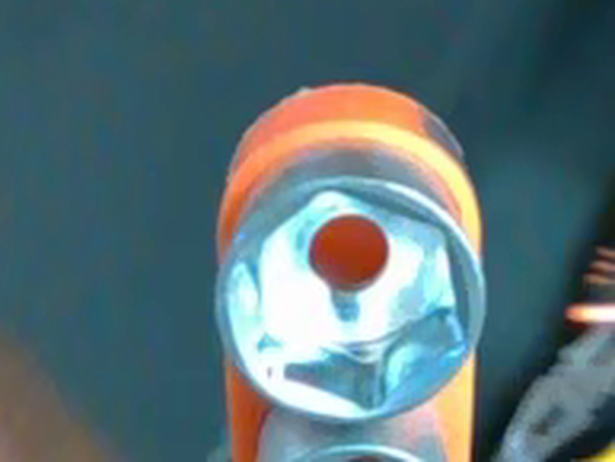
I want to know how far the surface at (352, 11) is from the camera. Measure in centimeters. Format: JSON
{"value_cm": 30.0}
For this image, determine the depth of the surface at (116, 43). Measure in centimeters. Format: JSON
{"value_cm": 36.2}
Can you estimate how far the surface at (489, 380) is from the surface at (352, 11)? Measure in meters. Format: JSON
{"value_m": 0.124}
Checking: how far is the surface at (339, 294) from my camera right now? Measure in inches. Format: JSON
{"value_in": 2.7}
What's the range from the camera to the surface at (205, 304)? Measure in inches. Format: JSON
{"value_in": 11.4}
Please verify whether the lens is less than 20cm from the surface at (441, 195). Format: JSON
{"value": true}
